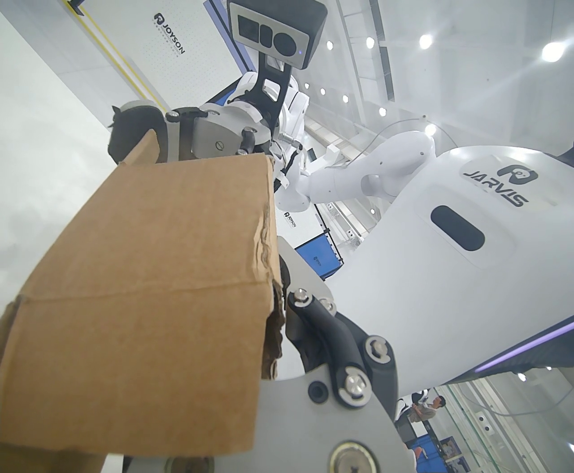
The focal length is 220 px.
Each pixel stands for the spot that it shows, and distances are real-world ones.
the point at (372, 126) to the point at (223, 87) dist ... 4.7 m
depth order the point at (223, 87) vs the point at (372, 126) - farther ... the point at (372, 126)
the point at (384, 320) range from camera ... 0.3 m
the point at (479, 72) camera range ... 3.0 m
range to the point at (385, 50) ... 4.1 m
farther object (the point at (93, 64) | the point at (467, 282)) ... the point at (93, 64)
